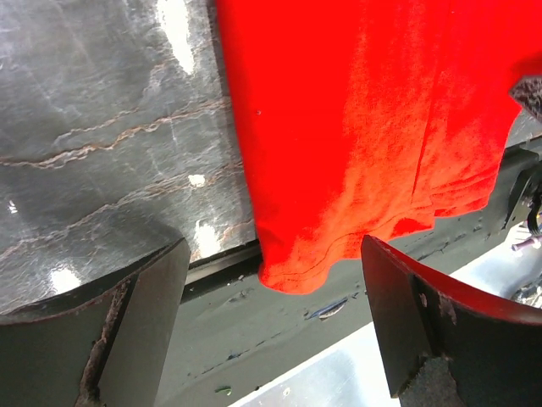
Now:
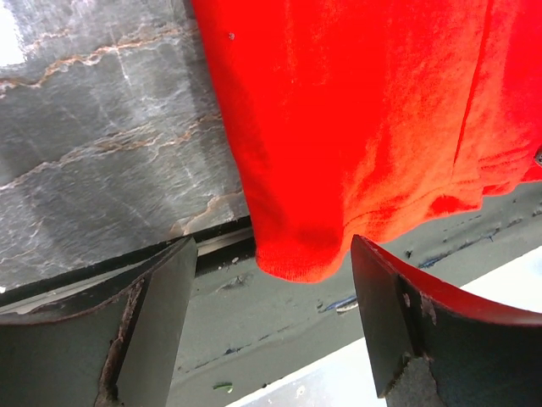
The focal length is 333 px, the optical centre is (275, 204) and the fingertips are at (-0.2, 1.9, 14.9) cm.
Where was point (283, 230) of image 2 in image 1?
[283, 251]
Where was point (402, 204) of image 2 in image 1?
[373, 227]
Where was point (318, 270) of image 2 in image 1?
[310, 283]
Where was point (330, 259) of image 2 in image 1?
[319, 274]
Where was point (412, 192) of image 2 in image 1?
[381, 217]
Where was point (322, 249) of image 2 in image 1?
[312, 266]
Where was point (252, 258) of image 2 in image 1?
[255, 275]
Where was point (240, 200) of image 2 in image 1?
[249, 228]
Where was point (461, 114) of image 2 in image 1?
[417, 157]
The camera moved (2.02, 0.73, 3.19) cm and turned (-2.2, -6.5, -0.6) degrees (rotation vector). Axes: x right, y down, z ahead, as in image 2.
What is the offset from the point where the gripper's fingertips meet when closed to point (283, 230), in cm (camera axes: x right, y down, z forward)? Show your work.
Match in image 1: (283, 251)
Lens distortion: small
Without the rotation = (283, 251) rotated by (2.2, 6.5, 0.6) degrees = (321, 239)
Shift in x = 321 − 283 = 38 px
Pixels from centre = 321 − 275 = 46 px
Depth = (focal length × move right − pixels from centre × move ahead) ÷ shift = (333 × 2.02 − 46 × 3.19) ÷ 38 = (672.66 − 146.74) ÷ 38 = 525.92 ÷ 38 = 13.8 cm
Right of the camera = (x − centre x) × depth ÷ focal length = (283 − 275) × 13.8 ÷ 333 = 0.3 cm
Down from the camera = (y − centre y) × depth ÷ focal length = (230 − 204) × 13.8 ÷ 333 = 1.1 cm
From the fingertips = (right, down, depth) − fingertips = (0.3, 1.1, 13.8) − (-0.2, 1.9, 14.9) = (0.5, -0.8, -1.1) cm
Between the fingers? maybe
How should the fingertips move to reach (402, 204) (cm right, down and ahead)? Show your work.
Match in image 1: (373, 227)
Lens distortion: small
Without the rotation = (373, 227) rotated by (2.2, 6.5, 0.6) degrees = (415, 216)
Shift in x = 415 − 402 = 13 px
Pixels from centre = 415 − 275 = 140 px
Depth = (focal length × move right − pixels from centre × move ahead) ÷ shift = (333 × 2.02 − 140 × 3.19) ÷ 13 = (672.66 − 446.6) ÷ 13 = 226.06 ÷ 13 = 17.4 cm
Right of the camera = (x − centre x) × depth ÷ focal length = (402 − 275) × 17.4 ÷ 333 = 6.6 cm
Down from the camera = (y − centre y) × depth ÷ focal length = (204 − 204) × 17.4 ÷ 333 = 0.0 cm
From the fingertips = (right, down, depth) − fingertips = (6.6, 0.0, 17.4) − (-0.2, 1.9, 14.9) = (6.8, -1.9, 2.5) cm
Between the fingers? no
